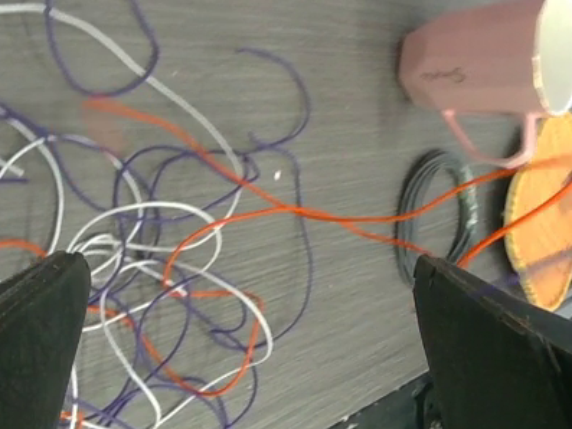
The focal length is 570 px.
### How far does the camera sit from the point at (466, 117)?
Somewhere near 523 mm.

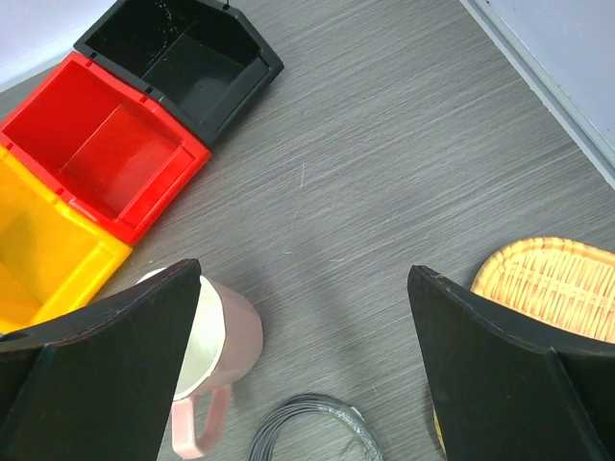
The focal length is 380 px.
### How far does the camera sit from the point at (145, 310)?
Somewhere near 102 mm.

